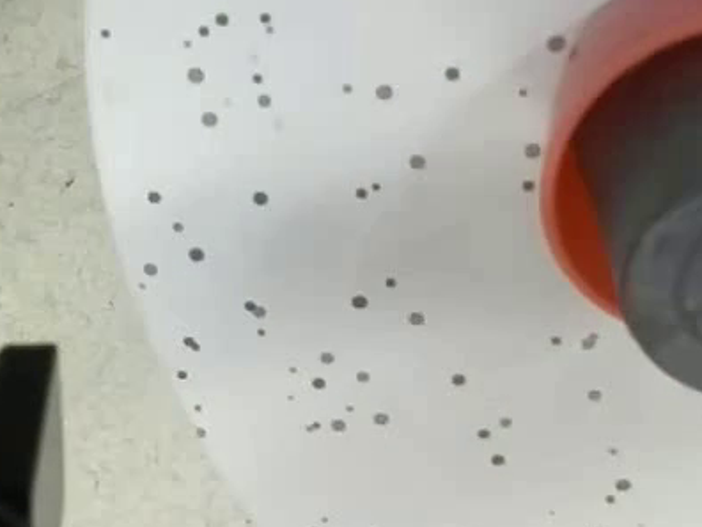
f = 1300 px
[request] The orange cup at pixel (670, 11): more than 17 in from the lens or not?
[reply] no
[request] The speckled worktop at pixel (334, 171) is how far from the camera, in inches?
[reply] 10.2 in
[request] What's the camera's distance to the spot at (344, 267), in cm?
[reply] 27.0 cm
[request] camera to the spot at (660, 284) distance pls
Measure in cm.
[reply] 17.4 cm
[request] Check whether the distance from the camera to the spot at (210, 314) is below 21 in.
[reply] yes
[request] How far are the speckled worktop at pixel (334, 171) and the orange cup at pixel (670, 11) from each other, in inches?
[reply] 3.0 in
